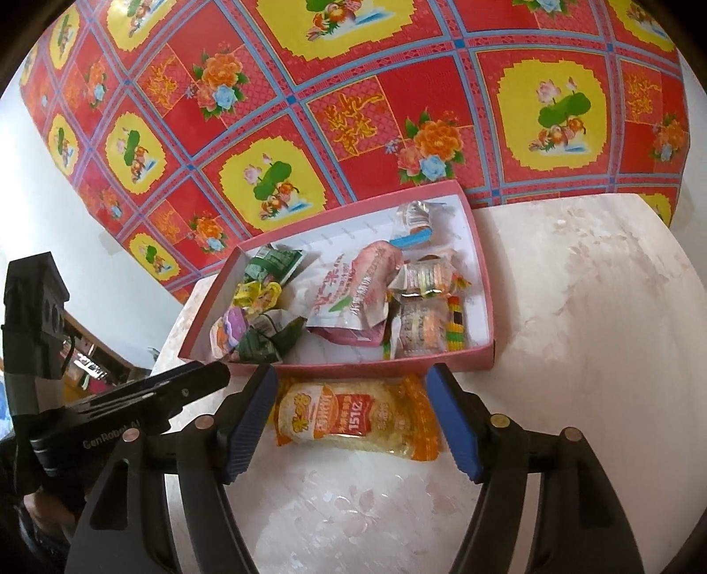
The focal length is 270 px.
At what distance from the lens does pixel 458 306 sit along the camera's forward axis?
6.77 inches

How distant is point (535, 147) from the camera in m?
0.177

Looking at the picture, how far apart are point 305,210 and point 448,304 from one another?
0.191m

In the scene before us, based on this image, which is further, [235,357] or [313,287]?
[313,287]

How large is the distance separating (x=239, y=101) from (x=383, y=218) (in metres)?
0.190

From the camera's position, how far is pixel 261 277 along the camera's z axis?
26.8 centimetres

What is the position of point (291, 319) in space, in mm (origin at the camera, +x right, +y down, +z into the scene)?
(-50, 19, 213)

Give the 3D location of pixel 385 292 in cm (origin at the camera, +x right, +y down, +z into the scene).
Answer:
(1.9, -0.2, 16.9)

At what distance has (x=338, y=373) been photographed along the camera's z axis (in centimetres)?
16.1

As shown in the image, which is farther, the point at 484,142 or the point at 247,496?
the point at 484,142

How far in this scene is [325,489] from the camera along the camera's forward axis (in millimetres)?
135

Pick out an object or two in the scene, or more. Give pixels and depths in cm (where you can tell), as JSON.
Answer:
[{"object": "orange noodle pack", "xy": [358, 415], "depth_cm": 14.0}, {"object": "round marble table", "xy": [597, 353]}, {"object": "pink-white bag", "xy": [354, 287], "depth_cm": 18.0}, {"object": "pink box", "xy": [482, 265], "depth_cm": 16.2}]

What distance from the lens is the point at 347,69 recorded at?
0.162 metres

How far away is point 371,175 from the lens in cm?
24.3

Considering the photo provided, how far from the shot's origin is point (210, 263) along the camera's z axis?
381mm

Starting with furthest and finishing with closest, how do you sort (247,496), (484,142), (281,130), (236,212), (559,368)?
(236,212) → (281,130) → (484,142) → (247,496) → (559,368)

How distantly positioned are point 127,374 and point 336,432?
2014mm

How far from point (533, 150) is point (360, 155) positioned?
0.163m
